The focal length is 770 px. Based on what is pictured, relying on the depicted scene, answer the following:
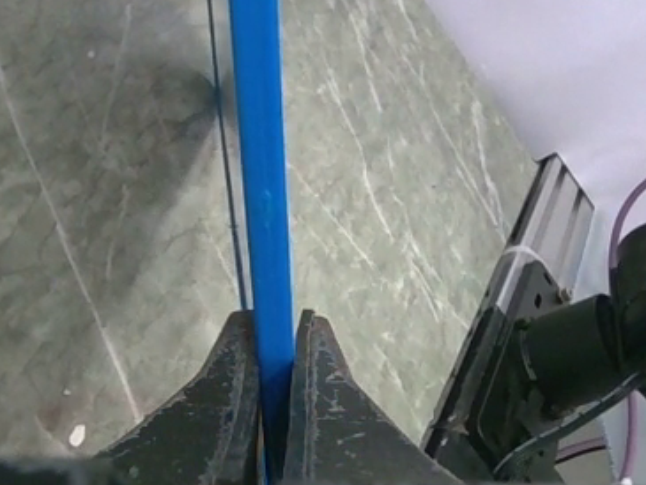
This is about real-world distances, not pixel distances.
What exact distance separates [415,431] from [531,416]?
101mm

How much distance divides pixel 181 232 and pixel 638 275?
0.847 ft

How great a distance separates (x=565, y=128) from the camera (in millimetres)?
720

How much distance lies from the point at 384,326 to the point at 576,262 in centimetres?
30.2

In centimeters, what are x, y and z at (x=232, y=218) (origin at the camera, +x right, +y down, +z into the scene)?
(-4.3, -1.1, 36.6)

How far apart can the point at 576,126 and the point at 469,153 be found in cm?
17.5

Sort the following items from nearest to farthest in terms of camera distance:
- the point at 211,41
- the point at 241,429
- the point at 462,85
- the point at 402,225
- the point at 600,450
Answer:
the point at 241,429 → the point at 211,41 → the point at 402,225 → the point at 600,450 → the point at 462,85

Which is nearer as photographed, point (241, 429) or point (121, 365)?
point (241, 429)

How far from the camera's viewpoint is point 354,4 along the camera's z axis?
21.99 inches

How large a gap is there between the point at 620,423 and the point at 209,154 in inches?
15.50

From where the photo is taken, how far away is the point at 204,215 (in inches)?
13.94

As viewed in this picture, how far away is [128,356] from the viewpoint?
11.49 inches

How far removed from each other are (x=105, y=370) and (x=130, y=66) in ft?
0.50

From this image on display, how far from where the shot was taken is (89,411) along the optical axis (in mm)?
270

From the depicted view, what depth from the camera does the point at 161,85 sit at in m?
0.37

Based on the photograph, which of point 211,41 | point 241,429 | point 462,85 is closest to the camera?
point 241,429

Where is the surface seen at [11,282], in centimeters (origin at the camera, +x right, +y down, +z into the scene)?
(-11.0, 1.4, 26.8)

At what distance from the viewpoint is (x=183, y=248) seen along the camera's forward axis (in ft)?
1.10

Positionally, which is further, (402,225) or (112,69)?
(402,225)

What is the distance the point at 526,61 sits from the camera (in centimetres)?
69.6

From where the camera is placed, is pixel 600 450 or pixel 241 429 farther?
pixel 600 450

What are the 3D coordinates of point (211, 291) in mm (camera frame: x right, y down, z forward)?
(-49, 21, 336)

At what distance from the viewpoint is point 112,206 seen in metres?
0.32
